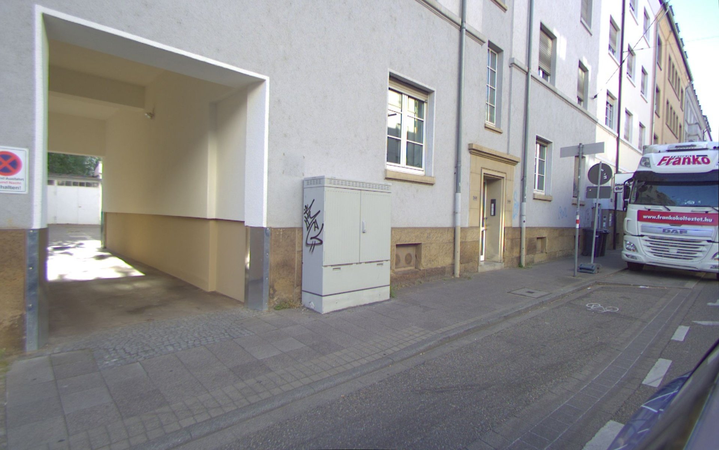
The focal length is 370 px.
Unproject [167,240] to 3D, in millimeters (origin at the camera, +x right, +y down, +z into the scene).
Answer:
(-4027, 407, 7991)

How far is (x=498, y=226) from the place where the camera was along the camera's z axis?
33.1 feet

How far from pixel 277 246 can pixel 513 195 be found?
7591mm

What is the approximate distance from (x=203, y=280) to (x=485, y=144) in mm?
6982

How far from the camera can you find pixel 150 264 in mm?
8837

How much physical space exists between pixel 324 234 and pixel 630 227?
33.5 ft

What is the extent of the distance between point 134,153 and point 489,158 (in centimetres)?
909

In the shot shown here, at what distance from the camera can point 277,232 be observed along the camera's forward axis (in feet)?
17.0

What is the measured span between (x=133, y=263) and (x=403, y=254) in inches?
253

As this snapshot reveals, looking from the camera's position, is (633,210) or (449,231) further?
(633,210)

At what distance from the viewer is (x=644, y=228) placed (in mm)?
10572

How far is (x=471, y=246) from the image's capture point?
8821 mm

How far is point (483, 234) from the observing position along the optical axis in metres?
10.4

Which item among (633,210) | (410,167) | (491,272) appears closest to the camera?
(410,167)

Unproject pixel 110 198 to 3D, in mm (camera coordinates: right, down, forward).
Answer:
(-7856, -688, 11939)

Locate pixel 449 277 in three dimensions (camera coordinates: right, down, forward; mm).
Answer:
(2029, 1175, 7963)

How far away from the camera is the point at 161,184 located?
8037 mm

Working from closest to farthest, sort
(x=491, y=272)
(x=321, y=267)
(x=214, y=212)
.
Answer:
(x=321, y=267) → (x=214, y=212) → (x=491, y=272)

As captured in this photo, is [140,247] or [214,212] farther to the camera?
[140,247]

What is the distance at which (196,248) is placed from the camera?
267 inches

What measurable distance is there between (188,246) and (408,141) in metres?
4.94

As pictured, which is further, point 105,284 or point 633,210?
point 633,210

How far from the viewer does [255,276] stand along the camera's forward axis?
5189 mm
